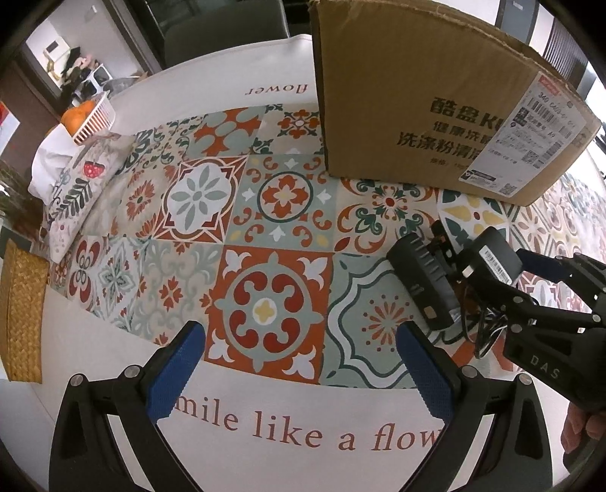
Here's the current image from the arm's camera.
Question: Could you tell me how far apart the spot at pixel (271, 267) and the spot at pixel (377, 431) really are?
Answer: approximately 15.6 cm

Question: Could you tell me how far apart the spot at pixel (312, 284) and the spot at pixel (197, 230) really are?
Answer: approximately 11.9 cm

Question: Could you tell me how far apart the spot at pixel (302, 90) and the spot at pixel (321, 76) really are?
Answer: approximately 19.2 cm

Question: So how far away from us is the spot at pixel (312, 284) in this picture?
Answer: approximately 17.4 cm

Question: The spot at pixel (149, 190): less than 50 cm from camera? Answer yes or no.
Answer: yes

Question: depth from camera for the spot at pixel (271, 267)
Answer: approximately 18.3 cm

